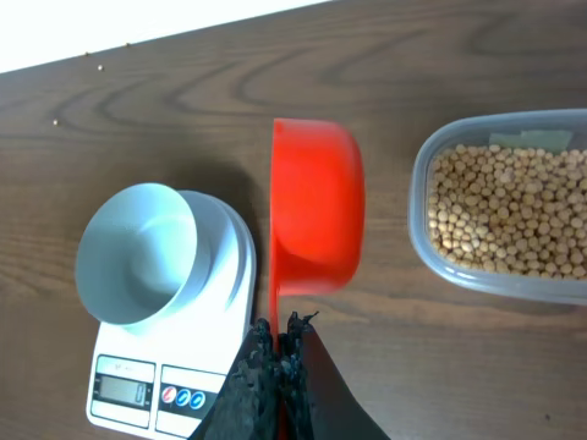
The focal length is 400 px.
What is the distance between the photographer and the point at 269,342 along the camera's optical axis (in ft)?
0.293

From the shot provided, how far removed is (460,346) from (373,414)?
0.083m

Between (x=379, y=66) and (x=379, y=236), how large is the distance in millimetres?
179

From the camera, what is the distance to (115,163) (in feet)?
1.541

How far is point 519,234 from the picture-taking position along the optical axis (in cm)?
26.2

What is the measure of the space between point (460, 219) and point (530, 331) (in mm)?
101

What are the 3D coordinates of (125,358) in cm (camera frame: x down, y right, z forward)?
(12.7, -15.4, 35.4)

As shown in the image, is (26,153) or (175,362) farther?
(26,153)

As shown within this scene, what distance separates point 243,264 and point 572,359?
248 millimetres

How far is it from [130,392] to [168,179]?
0.723 ft

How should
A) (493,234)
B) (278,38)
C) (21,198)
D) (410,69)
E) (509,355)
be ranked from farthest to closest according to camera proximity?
1. (21,198)
2. (278,38)
3. (410,69)
4. (509,355)
5. (493,234)

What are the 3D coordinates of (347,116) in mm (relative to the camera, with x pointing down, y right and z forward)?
(-102, 53, 395)

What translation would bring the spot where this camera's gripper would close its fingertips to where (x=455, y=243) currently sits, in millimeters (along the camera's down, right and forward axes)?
(-19, 112, 172)

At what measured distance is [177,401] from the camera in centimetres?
33.0

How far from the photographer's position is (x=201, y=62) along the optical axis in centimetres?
48.1

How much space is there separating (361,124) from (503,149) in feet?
0.451

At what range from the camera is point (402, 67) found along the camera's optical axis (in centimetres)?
39.5

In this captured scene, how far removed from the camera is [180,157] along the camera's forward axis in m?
0.441

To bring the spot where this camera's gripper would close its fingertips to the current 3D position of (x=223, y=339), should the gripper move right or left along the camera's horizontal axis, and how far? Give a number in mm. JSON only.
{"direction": "left", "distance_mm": 54}

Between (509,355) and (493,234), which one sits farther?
(509,355)

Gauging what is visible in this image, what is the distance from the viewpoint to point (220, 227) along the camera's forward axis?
1.144 ft

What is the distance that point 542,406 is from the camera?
0.903 feet

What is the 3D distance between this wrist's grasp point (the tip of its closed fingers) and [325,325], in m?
0.247

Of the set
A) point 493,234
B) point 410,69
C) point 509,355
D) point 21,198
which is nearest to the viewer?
point 493,234

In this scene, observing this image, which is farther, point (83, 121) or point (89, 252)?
point (83, 121)

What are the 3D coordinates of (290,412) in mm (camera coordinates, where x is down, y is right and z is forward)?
(31, -1, 65)

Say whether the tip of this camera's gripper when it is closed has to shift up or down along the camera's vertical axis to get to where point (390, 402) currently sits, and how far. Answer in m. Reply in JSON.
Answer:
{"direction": "down", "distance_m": 0.103}
